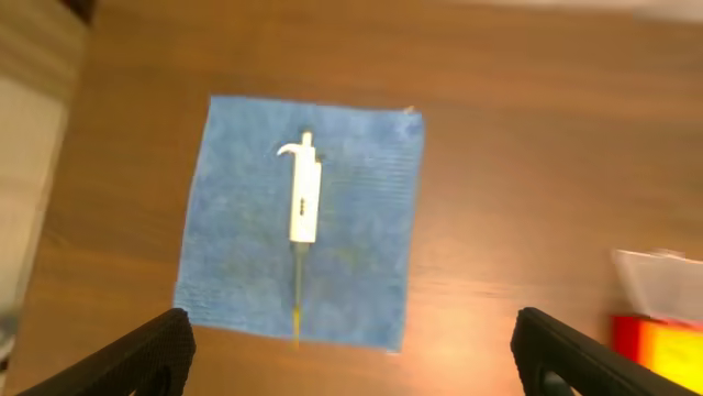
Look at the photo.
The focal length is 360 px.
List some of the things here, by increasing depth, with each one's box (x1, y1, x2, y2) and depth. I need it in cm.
- red and yellow box: [613, 316, 703, 394], 37.2 cm
- blue cloth: [175, 97, 424, 351], 45.0 cm

